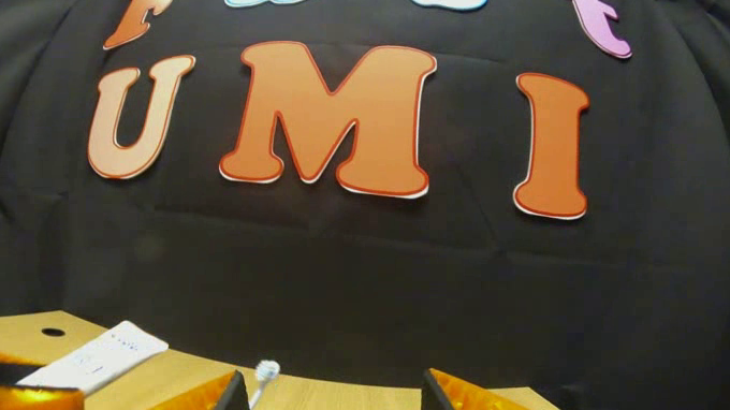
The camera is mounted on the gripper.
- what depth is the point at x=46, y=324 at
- about 41.7 cm
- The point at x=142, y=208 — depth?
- about 54.7 cm
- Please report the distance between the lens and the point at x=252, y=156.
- about 54.0 cm
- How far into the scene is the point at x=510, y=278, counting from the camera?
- about 50.8 cm
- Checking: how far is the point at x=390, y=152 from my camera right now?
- about 52.5 cm
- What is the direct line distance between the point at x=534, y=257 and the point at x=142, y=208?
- about 70.0 cm
